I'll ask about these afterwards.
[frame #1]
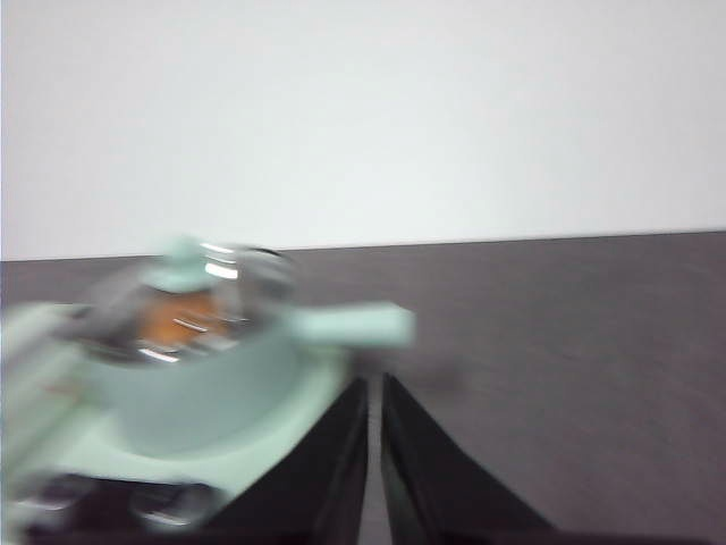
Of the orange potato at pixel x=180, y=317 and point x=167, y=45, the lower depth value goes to the orange potato at pixel x=180, y=317.
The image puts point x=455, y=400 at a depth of 0.458 m.
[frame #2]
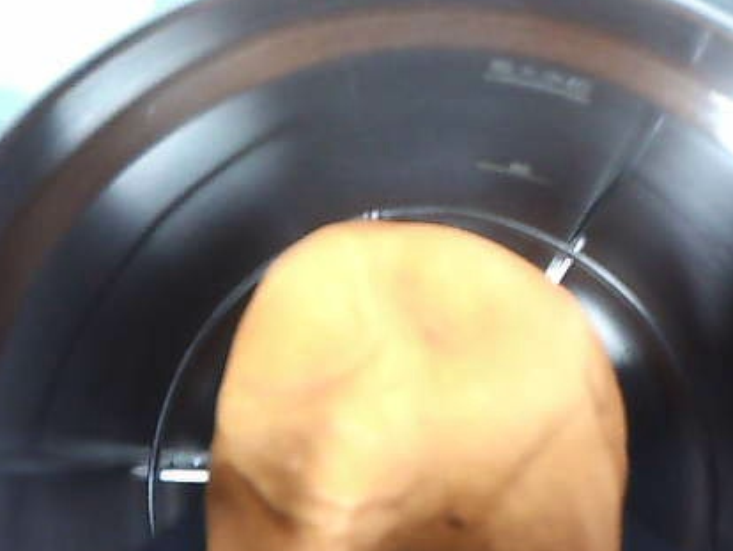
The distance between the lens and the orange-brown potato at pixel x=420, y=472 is 0.075 m.
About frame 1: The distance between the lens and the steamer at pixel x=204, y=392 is 0.333 m.
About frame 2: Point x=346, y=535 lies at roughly 0.073 m from the camera.
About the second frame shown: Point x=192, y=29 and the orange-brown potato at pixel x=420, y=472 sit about 0.068 m from each other.
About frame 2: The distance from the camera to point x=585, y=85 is 0.116 m.
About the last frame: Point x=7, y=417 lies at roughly 0.117 m from the camera.
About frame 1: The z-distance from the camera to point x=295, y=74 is 0.720 m.
